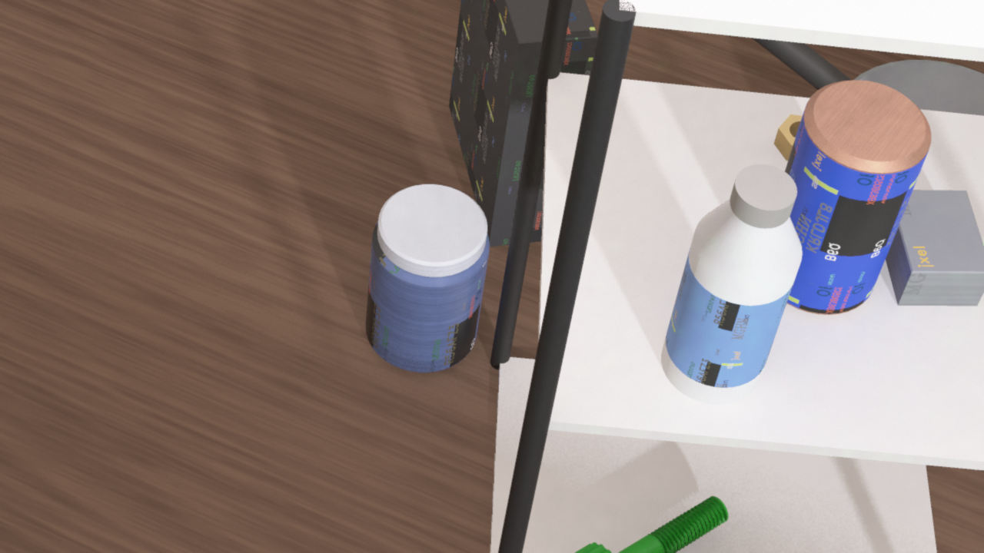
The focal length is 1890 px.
Need depth of the can located at (851, 189) from the camera. -> I'd estimate 0.96 meters.
Length of the straight line joining the bolt located at (676, 530) and the bottle located at (734, 289)? -> About 0.36 meters, straight-line.
Find the distance between the bottle located at (734, 289) and the camera. -> Close to 0.92 meters.
Who's farther from the camera here, the box located at (937, 251) or the bolt located at (676, 530)? -> The bolt is further away.
Need depth of the point at (861, 551) from the camera. -> Looks like 1.28 meters.
Does the point at (779, 352) appear deeper in the image than the point at (354, 329)? -> No
Compute the norm of the vector from the box located at (937, 251) to the can located at (851, 189). -> Close to 0.11 meters.
